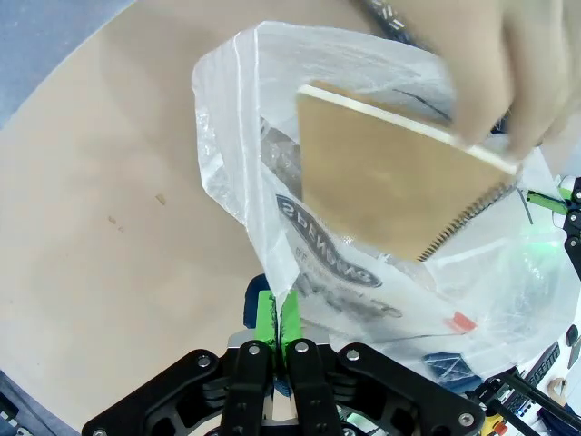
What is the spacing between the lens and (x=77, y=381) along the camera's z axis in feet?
1.13

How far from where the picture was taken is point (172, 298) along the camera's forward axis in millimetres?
357

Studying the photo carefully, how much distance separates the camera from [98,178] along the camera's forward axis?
0.997 feet

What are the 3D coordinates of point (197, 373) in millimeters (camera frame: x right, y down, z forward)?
(-29, 47, 93)

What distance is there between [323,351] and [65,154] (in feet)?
1.08

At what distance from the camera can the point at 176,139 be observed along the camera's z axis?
318 millimetres

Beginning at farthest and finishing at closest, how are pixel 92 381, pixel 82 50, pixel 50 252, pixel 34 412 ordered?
pixel 34 412 → pixel 92 381 → pixel 50 252 → pixel 82 50

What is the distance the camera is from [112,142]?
0.982 feet

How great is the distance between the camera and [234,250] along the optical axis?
0.36 m

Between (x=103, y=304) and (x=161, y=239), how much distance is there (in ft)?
0.36

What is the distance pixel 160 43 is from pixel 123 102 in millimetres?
72

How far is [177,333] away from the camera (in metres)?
0.37

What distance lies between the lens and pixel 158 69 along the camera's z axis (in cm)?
29.4

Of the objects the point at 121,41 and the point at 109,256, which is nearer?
the point at 121,41

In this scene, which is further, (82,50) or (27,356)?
(27,356)

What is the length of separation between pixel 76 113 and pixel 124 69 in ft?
0.22

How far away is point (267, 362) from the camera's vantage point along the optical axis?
0.10 metres

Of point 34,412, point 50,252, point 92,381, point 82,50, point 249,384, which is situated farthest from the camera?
point 34,412

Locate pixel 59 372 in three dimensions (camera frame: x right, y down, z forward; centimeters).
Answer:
(-31.3, 20.3, 33.6)

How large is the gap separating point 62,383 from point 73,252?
0.676ft

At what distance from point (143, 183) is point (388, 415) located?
31.1cm

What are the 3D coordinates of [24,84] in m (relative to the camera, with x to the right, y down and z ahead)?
(-1.052, -0.549, 0.909)

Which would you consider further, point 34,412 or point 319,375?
point 34,412
